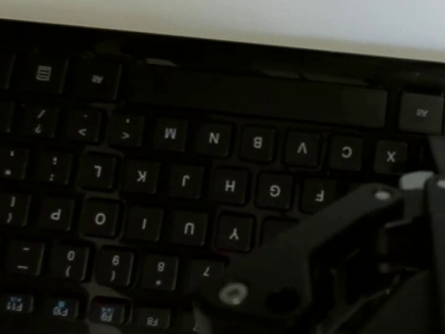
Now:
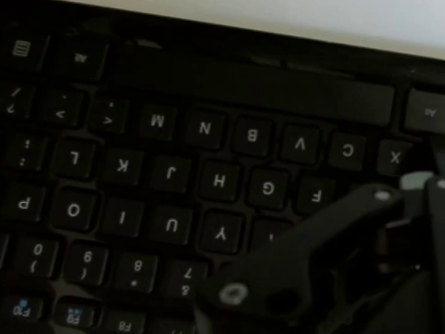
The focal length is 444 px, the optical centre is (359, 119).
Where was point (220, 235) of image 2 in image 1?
[233, 236]
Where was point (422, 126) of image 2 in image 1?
[415, 127]
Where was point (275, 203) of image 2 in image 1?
[282, 204]
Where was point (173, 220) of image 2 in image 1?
[190, 224]
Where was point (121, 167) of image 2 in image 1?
[140, 178]
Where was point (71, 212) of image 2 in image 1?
[98, 220]
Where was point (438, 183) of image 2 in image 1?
on the gripper
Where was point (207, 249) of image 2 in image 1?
[223, 249]
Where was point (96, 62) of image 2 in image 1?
[112, 82]
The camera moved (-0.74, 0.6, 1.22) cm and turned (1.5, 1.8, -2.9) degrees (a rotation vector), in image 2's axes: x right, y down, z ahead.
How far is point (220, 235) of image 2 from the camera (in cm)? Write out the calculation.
Match in image 1: (233, 236)
Lens distortion: small
Without the rotation = (233, 236) rotated by (-1.5, -1.8, 2.9) degrees = (211, 243)
Shift in x = 211 − 220 = -9 px, too small to triangulate
Depth ≈ 16.9 cm
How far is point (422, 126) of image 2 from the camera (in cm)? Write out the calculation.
Match in image 1: (415, 127)
Lens distortion: small
Without the rotation = (415, 127) rotated by (-1.5, -1.8, 2.9) degrees = (400, 141)
Shift in x = 400 − 422 = -22 px
Pixels from centre = 400 − 359 = 41 px
Depth = (focal length × move right − pixels from centre × move ahead) ÷ shift = (444 × (-0.74) − 41 × 1.22) ÷ (-22) = (-328.56 − 50.02) ÷ (-22) = -378.58 ÷ (-22) = 17.2 cm
